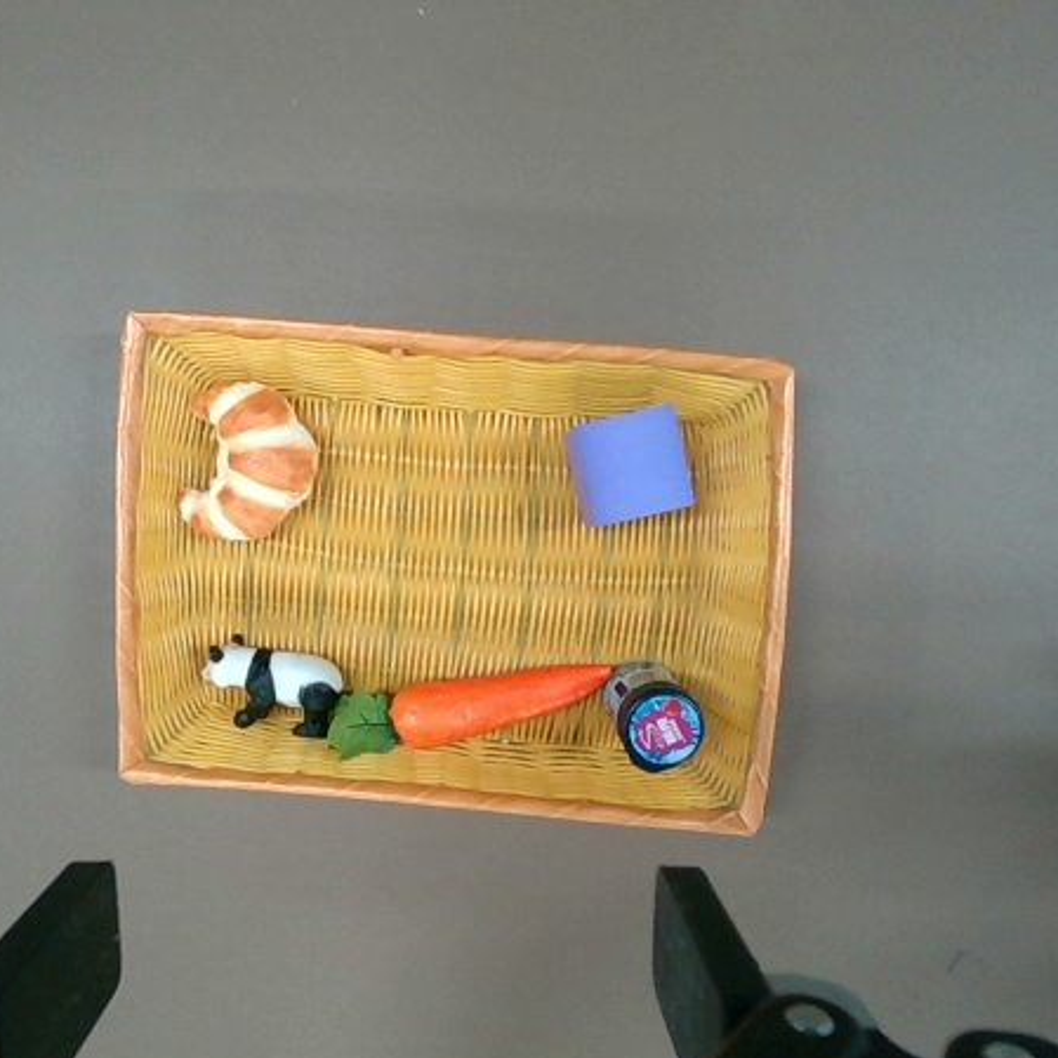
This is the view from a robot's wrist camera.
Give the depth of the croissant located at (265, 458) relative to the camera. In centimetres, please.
55.2 centimetres
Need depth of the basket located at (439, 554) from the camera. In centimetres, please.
60.0 centimetres
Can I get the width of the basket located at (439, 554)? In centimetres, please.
27.7 centimetres
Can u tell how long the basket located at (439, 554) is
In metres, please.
0.398 metres
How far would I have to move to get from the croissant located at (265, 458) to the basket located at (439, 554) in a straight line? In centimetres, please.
12.9 centimetres
